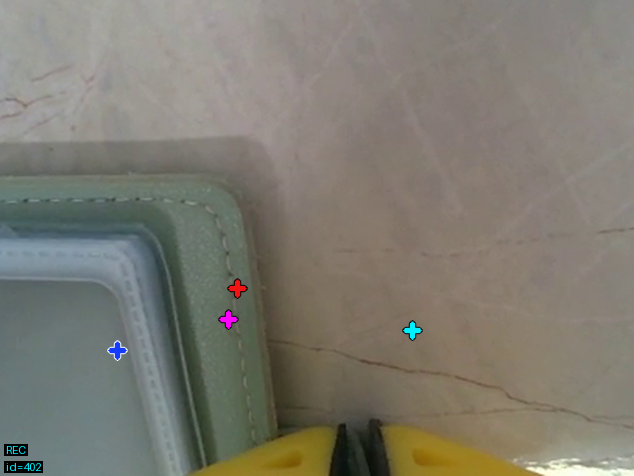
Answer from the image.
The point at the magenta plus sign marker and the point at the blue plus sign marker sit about 0.7 inches from each other.
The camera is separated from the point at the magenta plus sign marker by 3.2 inches.
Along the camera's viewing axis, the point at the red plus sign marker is 3.1 inches out.
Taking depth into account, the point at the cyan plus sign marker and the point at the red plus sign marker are 0.9 inches apart.
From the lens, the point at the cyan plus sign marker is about 3.2 inches away.
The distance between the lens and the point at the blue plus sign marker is 3.3 inches.
